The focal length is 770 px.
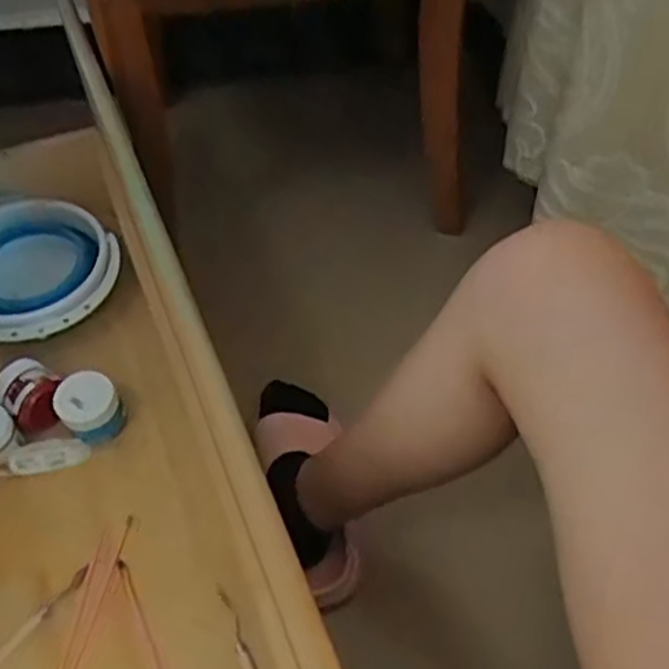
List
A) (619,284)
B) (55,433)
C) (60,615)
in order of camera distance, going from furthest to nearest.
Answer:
(55,433), (60,615), (619,284)

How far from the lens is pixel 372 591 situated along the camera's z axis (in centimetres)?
76.5

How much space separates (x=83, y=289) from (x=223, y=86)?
51.2 cm

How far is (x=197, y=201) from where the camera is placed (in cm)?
122.7

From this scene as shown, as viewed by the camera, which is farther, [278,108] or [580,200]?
[278,108]

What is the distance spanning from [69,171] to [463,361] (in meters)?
0.605

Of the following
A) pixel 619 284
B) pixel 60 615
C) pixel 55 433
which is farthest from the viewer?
pixel 55 433

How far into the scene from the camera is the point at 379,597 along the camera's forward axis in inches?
30.14

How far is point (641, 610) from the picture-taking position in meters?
0.448

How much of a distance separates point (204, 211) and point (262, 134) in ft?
0.530

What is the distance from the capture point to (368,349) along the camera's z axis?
4.492 ft

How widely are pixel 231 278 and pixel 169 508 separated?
61.4cm

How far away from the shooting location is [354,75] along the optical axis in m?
1.079

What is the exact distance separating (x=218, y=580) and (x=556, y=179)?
1.659 feet

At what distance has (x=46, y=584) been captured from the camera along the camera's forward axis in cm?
75.7

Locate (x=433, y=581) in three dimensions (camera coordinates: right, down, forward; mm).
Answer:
(100, 250, 767)

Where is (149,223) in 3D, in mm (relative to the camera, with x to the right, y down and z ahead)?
(-149, -90, 633)

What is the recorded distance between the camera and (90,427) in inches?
30.99

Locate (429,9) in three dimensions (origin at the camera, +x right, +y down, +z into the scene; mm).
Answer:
(106, -359, 864)

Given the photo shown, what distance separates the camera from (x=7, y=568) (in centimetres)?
76.0

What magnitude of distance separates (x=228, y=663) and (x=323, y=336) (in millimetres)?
739

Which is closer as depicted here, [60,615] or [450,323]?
[450,323]

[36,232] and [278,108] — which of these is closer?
[36,232]
